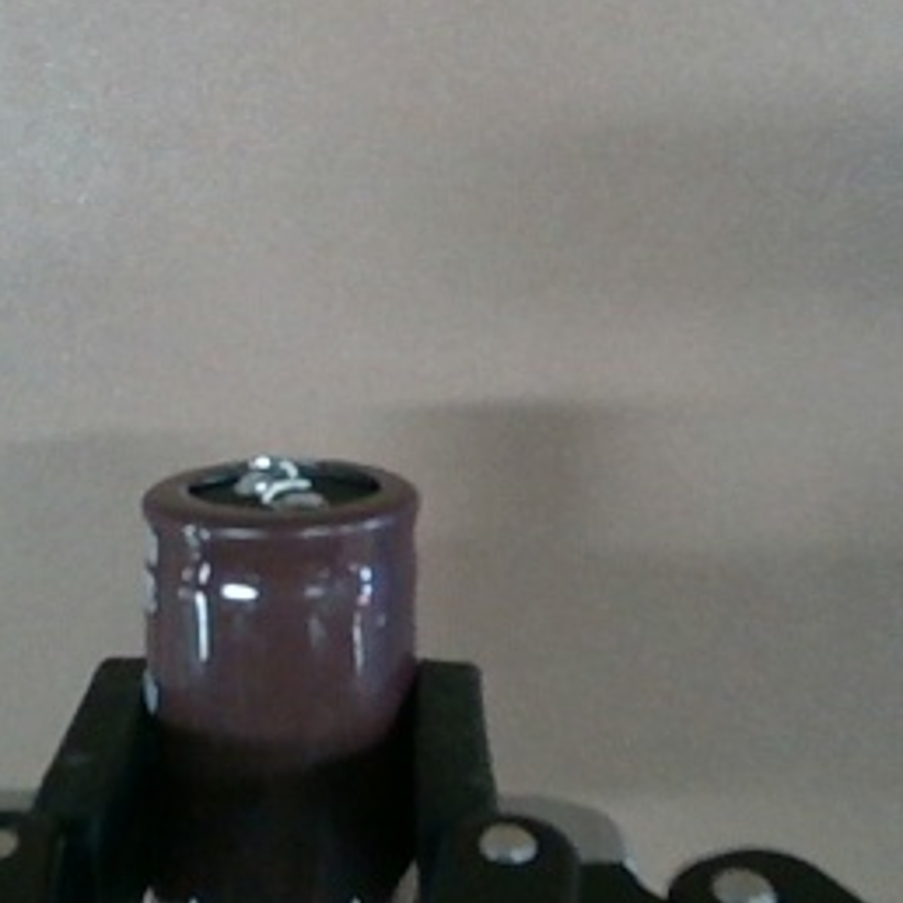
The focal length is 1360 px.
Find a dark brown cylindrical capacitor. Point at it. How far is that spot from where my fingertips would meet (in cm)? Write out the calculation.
Where the fingertips would meet: pixel (283, 787), depth: about 16.4 cm
Dark brown cylindrical capacitor: pixel (281, 572), depth: about 12.9 cm
Forward = object depth - fingertip depth = 12.9 - 16.4 = -3.5 cm
Right of the fingertips: about 0.2 cm
Down from the fingertips: about -3.4 cm
Distance = sqrt(forward^2 + right^2 + down^2) = sqrt((-3.5)^2 + 0.2^2 + (-3.4)^2) = 4.9 cm
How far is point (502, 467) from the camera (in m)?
0.214
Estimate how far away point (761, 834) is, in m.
0.216
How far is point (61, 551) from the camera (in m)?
0.221
